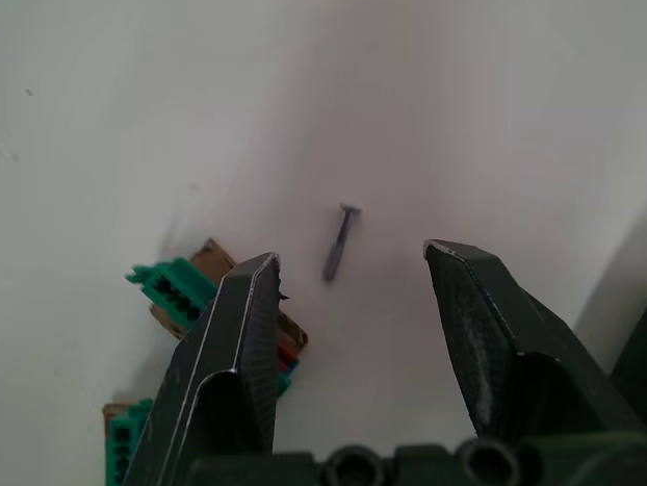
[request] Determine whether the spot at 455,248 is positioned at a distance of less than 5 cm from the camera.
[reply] no
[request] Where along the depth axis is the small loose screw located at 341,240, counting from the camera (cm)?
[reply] about 10.5 cm
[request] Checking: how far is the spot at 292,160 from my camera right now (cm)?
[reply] about 11.0 cm
